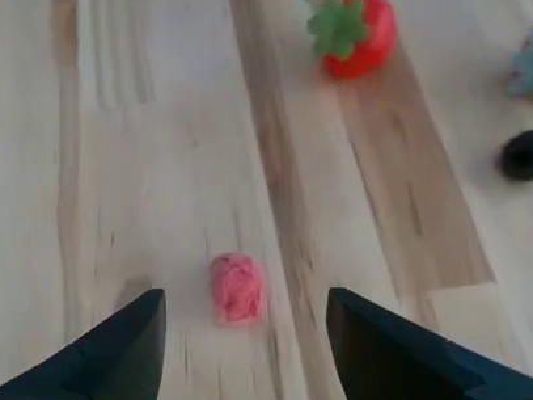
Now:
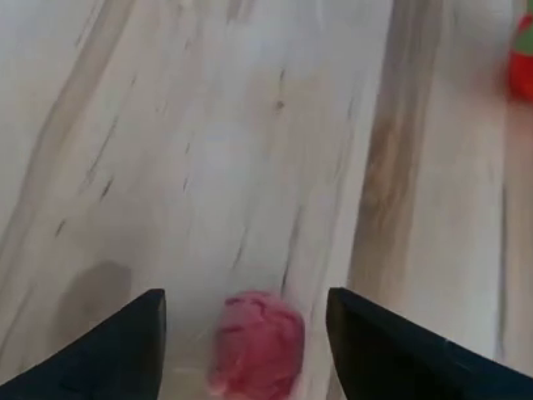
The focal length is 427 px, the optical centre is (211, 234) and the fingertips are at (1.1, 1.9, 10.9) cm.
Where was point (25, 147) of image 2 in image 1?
[52, 231]
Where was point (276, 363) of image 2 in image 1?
[247, 286]
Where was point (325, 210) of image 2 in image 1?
[247, 194]
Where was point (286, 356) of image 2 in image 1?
[250, 280]
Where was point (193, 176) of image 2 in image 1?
[160, 208]
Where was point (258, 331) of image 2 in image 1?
[229, 274]
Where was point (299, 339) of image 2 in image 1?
[255, 269]
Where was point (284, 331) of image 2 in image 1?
[244, 268]
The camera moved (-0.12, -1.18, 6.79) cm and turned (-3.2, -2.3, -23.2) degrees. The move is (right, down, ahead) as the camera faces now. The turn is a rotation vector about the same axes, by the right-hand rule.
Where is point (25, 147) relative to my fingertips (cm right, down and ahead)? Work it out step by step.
In image 1: (52, 231)
Lens distortion: small
Corrected for the turn = (52, 231) rotated by (3.2, 2.3, 23.2) degrees = (89, 149)
Disparity in x = 89 - 25 = 64 px
Pixels from centre = 89 - 211 = -122 px
Depth = (focal length * move right - pixels from centre * move ahead) / disparity = (427 * (-0.12) - (-122) * 6.79) / 64 = (-51.24 - (-828.38)) / 64 = 777.14 / 64 = 12.1 cm
Right of the camera = (x - centre x) * depth / focal length = (25 - 211) * 12.1 / 427 = -5.3 cm
Down from the camera = (y - centre y) * depth / focal length = (147 - 234) * 12.1 / 427 = -2.5 cm
From the fingertips = (right, down, depth) - fingertips = (-5.3, -2.5, 12.1) - (1.1, 1.9, 10.9) = (-6.4, -4.4, 1.2) cm
Between the fingers? no
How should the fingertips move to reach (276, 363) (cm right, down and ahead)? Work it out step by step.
In image 1: (247, 286)
Lens distortion: small
Corrected for the turn = (247, 286) rotated by (3.2, 2.3, 23.2) degrees = (245, 276)
Disparity in y = 276 - 363 = -87 px
Pixels from centre = 276 - 234 = 42 px
Depth = (focal length * move down - pixels from centre * move ahead) / disparity = (427 * (-1.18) - 42 * 6.79) / (-87) = (-503.86 - 285.18) / (-87) = -789.04 / (-87) = 9.1 cm
Right of the camera = (x - centre x) * depth / focal length = (276 - 211) * 9.1 / 427 = 1.4 cm
Down from the camera = (y - centre y) * depth / focal length = (363 - 234) * 9.1 / 427 = 2.7 cm
From the fingertips = (right, down, depth) - fingertips = (1.4, 2.7, 9.1) - (1.1, 1.9, 10.9) = (0.3, 0.8, -1.8) cm
Between the fingers? yes
